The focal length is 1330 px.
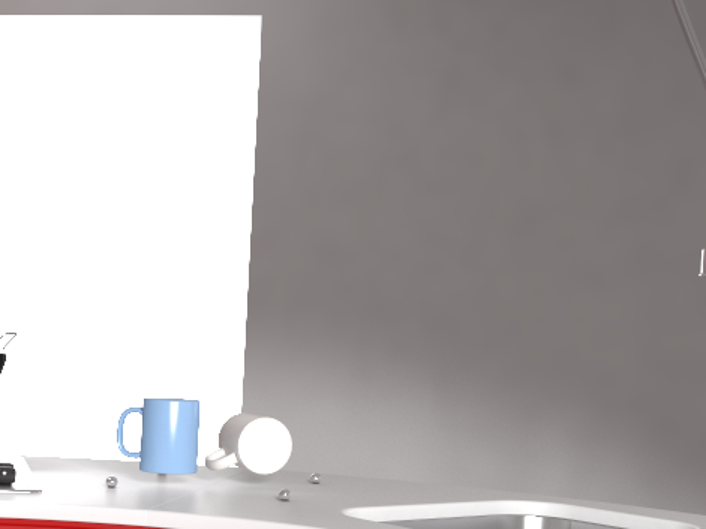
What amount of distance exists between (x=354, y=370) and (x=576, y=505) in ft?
11.1

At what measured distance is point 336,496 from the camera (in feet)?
5.89

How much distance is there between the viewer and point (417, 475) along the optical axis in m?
5.17

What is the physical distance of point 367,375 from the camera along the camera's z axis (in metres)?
5.23

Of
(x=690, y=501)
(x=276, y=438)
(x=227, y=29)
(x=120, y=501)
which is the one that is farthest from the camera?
(x=227, y=29)

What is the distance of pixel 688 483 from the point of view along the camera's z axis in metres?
5.04

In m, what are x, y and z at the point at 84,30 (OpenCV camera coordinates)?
(-1.16, -1.01, 5.77)

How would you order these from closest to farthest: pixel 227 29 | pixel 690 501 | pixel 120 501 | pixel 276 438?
pixel 120 501, pixel 276 438, pixel 690 501, pixel 227 29

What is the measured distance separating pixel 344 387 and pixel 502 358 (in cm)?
63

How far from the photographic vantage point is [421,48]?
208 inches

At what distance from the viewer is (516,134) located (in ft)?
17.1

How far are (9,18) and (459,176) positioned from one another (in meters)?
2.02

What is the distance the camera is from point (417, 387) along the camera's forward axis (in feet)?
17.1

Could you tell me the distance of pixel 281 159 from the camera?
5.34m

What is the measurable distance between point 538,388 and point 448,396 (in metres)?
0.34

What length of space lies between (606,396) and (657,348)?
0.26 meters

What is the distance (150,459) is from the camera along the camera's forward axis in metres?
1.78

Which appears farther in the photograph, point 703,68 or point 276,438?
point 276,438

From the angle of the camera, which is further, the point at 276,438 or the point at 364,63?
the point at 364,63

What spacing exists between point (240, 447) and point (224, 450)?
0.07 m

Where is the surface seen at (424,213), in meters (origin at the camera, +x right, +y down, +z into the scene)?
(0.28, -0.20, 5.25)

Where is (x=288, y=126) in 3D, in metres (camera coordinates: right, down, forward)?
(-0.26, -0.55, 5.34)

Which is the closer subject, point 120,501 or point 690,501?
point 120,501
